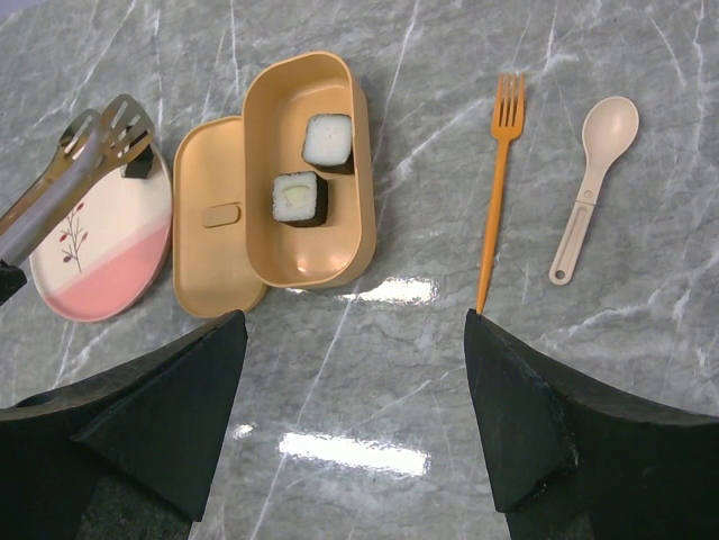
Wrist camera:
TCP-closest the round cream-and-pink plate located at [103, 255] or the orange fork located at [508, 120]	The orange fork
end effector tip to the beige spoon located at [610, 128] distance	254 millimetres
